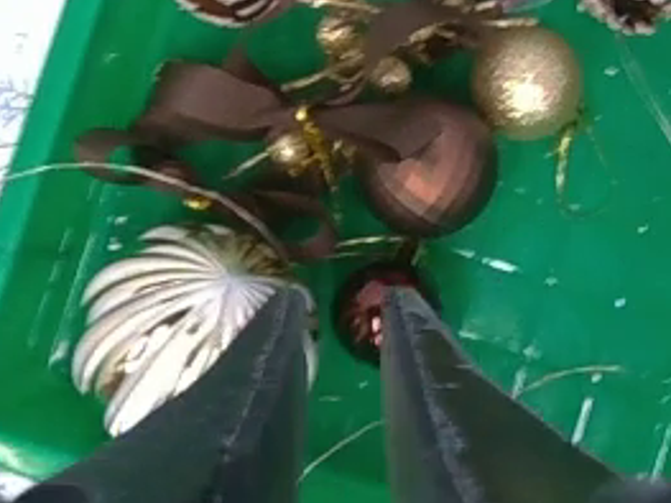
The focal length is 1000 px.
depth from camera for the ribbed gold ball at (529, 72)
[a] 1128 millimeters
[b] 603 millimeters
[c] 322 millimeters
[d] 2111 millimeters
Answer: c
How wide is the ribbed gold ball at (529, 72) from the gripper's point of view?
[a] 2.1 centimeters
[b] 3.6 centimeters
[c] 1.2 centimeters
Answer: b
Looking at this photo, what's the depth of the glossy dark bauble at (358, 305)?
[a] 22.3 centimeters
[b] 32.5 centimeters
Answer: b
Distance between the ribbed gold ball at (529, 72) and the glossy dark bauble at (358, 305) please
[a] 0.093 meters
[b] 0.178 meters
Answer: a
